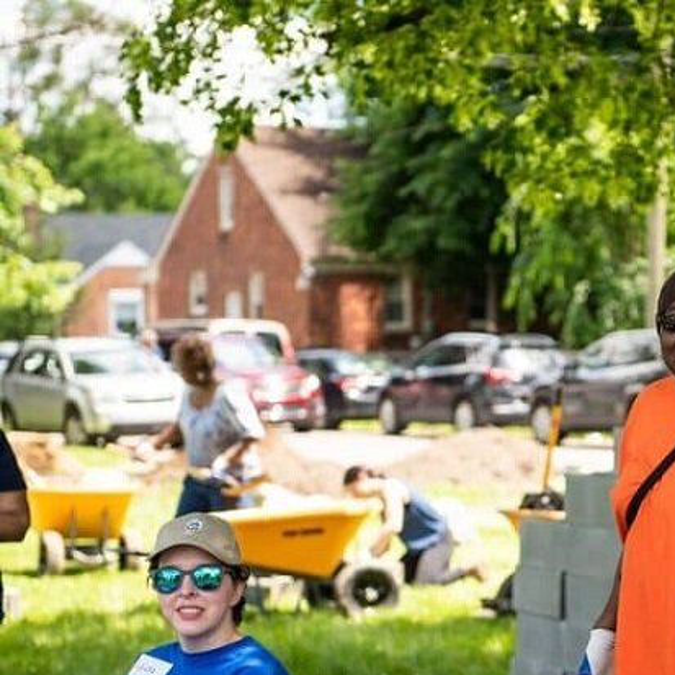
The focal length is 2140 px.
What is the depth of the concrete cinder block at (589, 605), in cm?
904.7
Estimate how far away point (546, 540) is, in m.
9.383
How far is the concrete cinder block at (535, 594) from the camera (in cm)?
942.2
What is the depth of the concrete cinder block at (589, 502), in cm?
893.8
